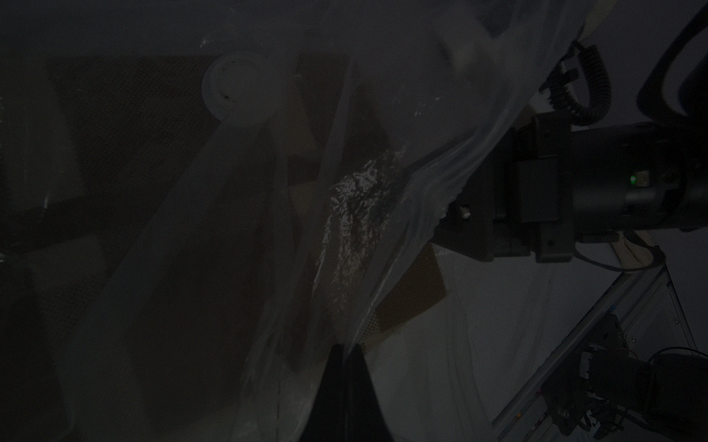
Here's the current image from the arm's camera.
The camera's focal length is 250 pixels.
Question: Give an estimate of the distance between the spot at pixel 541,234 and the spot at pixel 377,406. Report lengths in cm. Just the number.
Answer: 11.5

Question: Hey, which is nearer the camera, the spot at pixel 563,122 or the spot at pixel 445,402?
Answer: spot at pixel 563,122

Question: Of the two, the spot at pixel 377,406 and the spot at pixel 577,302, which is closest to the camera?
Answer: spot at pixel 377,406

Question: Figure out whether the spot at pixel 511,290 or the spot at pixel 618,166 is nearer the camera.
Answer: spot at pixel 618,166

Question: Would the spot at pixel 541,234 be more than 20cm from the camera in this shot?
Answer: Nope.

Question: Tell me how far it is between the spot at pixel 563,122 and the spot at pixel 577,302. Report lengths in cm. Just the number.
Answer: 41.6

